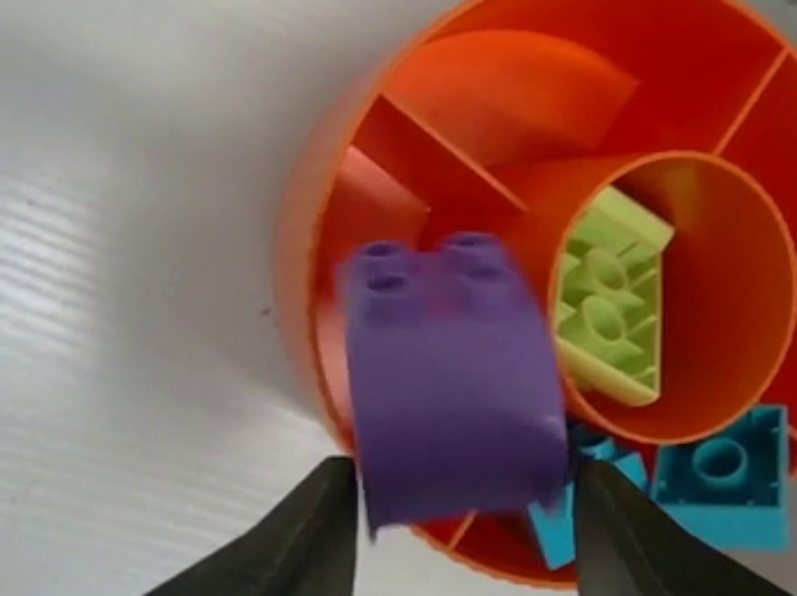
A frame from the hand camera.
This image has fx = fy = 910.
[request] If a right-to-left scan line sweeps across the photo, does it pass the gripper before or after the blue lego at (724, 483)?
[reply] after
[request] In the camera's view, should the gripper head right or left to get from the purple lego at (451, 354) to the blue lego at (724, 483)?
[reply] right
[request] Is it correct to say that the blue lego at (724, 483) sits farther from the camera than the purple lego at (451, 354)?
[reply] yes
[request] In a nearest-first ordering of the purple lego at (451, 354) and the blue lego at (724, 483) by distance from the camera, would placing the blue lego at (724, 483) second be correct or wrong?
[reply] correct
